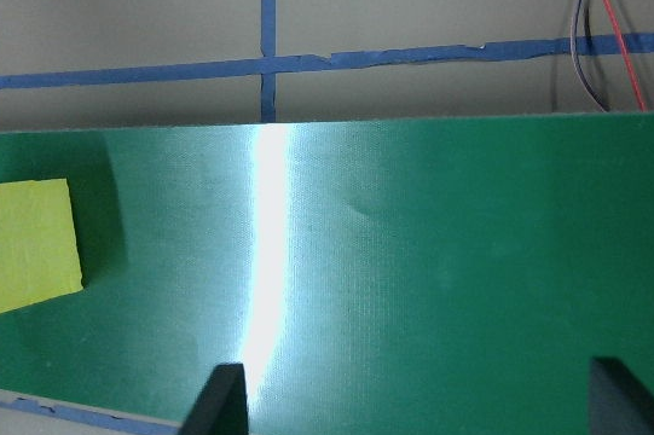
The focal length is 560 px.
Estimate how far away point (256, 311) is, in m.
0.27
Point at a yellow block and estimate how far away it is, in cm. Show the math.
Pixel: (25, 244)
Endpoints: (20, 181), (33, 303)
Span in the image = √((33 − 20)² + (303 − 181)²) = 123 px
True span ≈ 6.3 cm
Distance = focal length × true span ÷ span in the image = 560 × 6.3 ÷ 123 = 28.7 cm
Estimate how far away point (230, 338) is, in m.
0.28
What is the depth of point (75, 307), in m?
0.31
